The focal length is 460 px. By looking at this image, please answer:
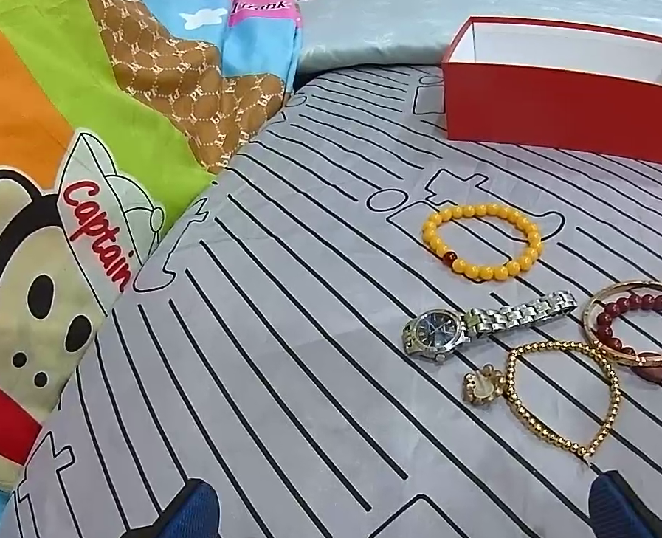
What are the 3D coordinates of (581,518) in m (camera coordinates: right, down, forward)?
(0.088, 0.087, 0.126)

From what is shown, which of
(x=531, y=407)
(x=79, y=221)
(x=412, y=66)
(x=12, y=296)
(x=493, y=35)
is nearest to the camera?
(x=531, y=407)

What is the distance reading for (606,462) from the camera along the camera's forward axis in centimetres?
13.8

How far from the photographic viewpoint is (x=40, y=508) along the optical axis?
6.93 inches

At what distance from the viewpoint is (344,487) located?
0.528 ft

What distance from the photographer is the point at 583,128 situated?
28.4cm

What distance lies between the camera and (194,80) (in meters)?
0.46

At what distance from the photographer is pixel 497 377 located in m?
0.17

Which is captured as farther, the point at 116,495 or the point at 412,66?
the point at 412,66

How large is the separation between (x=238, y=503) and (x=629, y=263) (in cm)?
22.9

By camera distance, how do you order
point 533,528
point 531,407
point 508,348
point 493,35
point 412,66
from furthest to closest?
1. point 412,66
2. point 493,35
3. point 508,348
4. point 531,407
5. point 533,528

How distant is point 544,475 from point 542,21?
439 millimetres

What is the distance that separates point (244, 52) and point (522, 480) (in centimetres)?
53.6

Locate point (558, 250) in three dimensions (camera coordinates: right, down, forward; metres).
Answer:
(0.123, -0.013, 0.227)

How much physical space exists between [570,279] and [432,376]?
9.2cm

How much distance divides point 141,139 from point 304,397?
0.26m

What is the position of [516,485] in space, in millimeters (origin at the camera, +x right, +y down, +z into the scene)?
(67, 79, 143)

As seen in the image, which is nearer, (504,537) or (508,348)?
(504,537)

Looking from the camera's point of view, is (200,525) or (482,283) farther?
(482,283)

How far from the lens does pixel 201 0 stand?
1.780ft

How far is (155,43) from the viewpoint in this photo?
17.13 inches

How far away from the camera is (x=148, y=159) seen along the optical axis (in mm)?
336

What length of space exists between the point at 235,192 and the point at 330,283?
140mm
